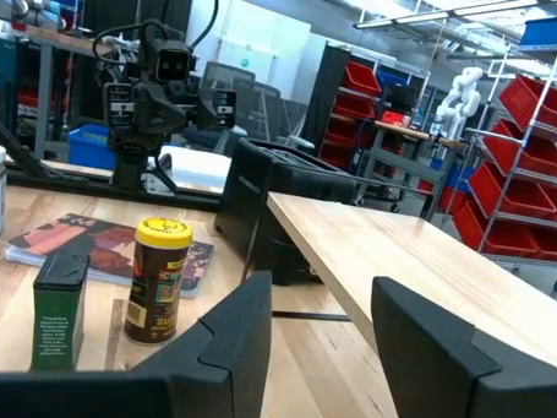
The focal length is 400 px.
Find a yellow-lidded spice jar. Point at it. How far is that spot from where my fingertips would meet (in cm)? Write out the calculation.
Where the fingertips would meet: pixel (326, 290), depth ≈ 10.9 cm
Yellow-lidded spice jar: pixel (164, 234), depth ≈ 33.5 cm
Ahead = object depth - fingertip depth = 33.5 - 10.9 = 22.6 cm
Right of the fingertips ≈ -11.5 cm
Down from the fingertips ≈ -0.9 cm
Straight-line distance = √(ahead² + right² + down²) = √(22.6² + (-11.5)² + (-0.9)²) = 25.4 cm
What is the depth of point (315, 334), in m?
0.457
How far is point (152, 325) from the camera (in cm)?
36.0
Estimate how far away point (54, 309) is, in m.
0.284
